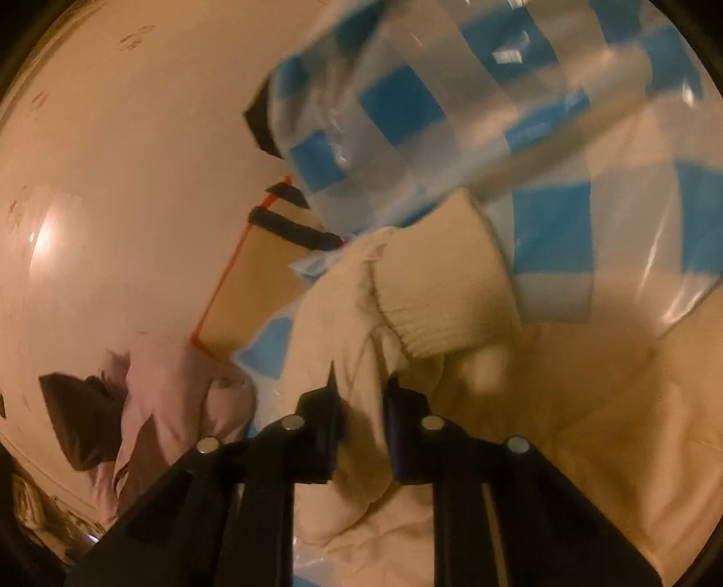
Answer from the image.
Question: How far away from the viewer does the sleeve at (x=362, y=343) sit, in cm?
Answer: Around 10.3 cm.

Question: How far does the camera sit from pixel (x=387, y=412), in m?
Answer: It's 0.090 m away.

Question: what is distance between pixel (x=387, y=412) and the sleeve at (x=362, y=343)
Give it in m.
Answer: I get 0.027 m.

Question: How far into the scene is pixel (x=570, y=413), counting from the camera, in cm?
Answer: Depth: 8.9 cm.

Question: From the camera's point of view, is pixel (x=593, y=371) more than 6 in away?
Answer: No.

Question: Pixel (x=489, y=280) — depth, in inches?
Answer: I'd say 4.3 in.

